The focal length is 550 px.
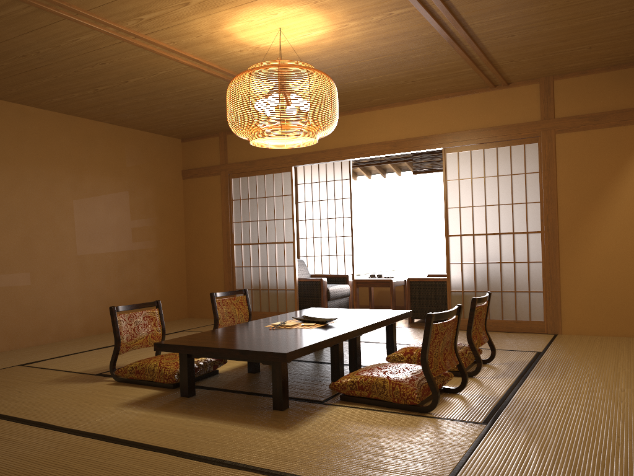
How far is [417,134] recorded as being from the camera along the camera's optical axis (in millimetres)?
5993

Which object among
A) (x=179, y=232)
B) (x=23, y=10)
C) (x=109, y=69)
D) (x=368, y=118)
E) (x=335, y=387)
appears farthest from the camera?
(x=179, y=232)

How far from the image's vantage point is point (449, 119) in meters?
5.82

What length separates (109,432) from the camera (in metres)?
2.85

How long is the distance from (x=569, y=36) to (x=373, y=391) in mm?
3192

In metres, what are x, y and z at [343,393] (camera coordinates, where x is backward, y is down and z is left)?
(-3.25, 0.85, -0.16)

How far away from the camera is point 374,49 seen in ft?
14.5

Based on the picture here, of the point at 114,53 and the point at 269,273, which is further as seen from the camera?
the point at 269,273

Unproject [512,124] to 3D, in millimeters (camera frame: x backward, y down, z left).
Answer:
(-5488, -1239, -1959)

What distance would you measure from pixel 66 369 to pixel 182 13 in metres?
2.93

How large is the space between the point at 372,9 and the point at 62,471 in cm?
323

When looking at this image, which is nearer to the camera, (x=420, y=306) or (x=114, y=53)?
(x=114, y=53)

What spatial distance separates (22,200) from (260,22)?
133 inches

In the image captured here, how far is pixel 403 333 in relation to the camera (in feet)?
18.8

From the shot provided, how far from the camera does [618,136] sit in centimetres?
505

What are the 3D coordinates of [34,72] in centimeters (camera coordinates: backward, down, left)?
(-469, -151, 241)

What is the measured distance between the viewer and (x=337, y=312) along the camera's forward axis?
472 cm

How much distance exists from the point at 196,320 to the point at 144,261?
1043mm

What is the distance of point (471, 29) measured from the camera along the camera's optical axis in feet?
13.4

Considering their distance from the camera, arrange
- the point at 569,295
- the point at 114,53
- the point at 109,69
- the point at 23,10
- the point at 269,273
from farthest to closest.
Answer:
the point at 269,273
the point at 569,295
the point at 109,69
the point at 114,53
the point at 23,10

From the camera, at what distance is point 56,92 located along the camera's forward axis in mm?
5293

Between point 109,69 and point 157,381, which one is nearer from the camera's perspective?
point 157,381

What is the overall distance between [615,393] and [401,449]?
62.6 inches
